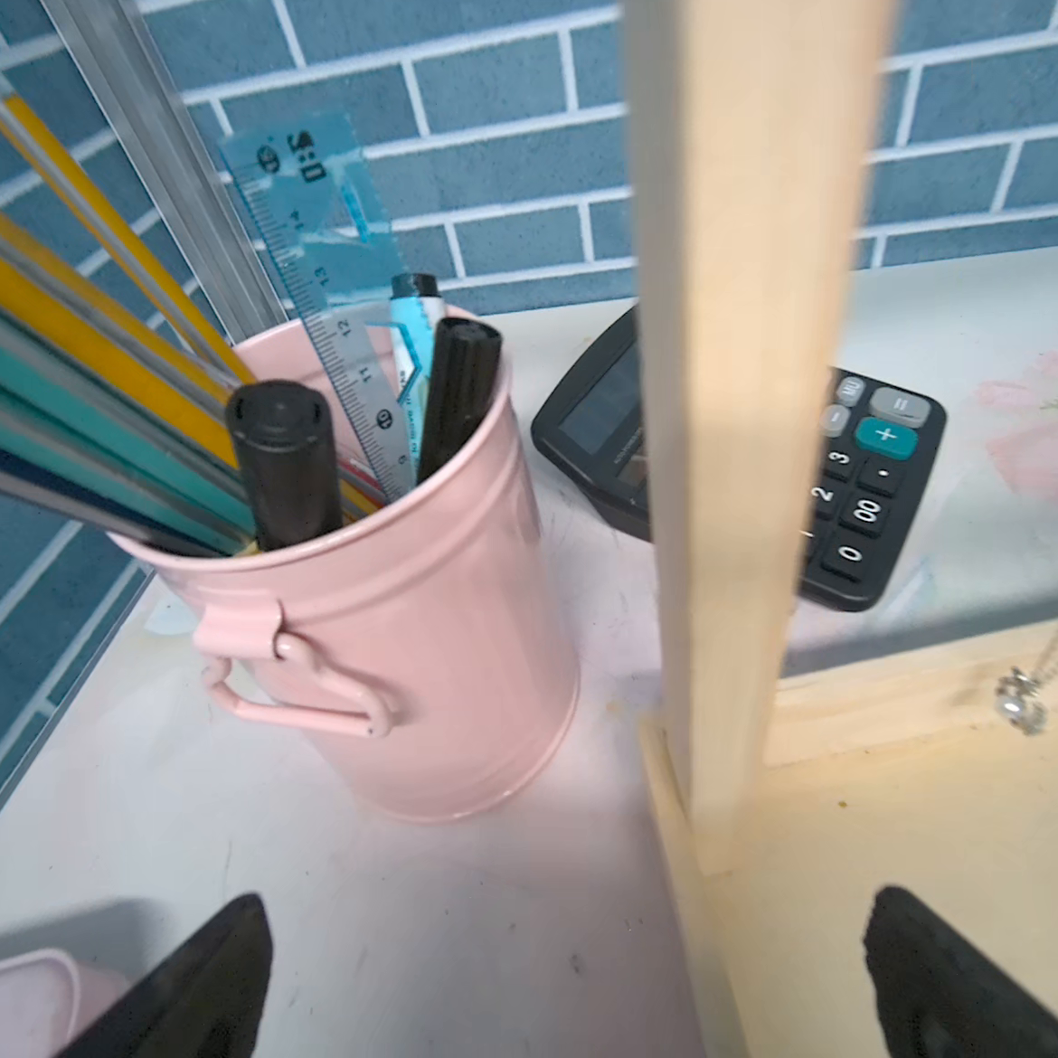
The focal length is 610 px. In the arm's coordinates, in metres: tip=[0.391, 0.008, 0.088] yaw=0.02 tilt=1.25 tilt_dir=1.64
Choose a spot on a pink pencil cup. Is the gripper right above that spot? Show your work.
Pink pencil cup: pixel (424, 632)
Where the gripper would land: (612, 1007)
Offset right in the picture ≈ -0.032 m
Offset up in the picture ≈ 0.052 m
Picture right, in the arm's axes = (cos(yaw), sin(yaw)) = (cos(0.02), sin(0.02)) = (1.000, 0.020)
Picture up, in the arm's axes = (-sin(yaw), cos(yaw)) = (-0.020, 1.000)
Move = offset right · picture right + offset up · picture up = -0.032 · (1.000, 0.020) + 0.052 · (-0.020, 1.000) = (-0.033, 0.051) m
New position = tip + move = (0.391, 0.008) + (-0.033, 0.051) = (0.358, 0.059) m
Length of the move = √((-0.033)² + 0.051²) = 0.061 m
Lined up (within 0.02 m)? 0.061 ≥ 0.02, so no
